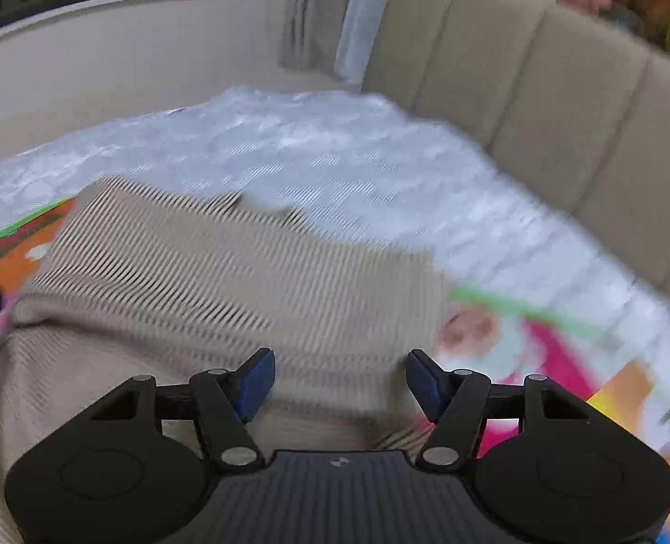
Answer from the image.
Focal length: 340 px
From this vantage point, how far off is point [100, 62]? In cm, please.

Close to 87.9 cm.

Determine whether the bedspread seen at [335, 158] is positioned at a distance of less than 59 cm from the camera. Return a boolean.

True

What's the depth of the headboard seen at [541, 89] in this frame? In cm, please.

Looks like 40.5 cm.

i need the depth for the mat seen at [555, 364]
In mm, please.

Around 216 mm.

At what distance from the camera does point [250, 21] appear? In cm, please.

About 111.4 cm.

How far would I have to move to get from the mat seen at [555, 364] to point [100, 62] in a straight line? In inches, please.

Roughly 59.9 in.

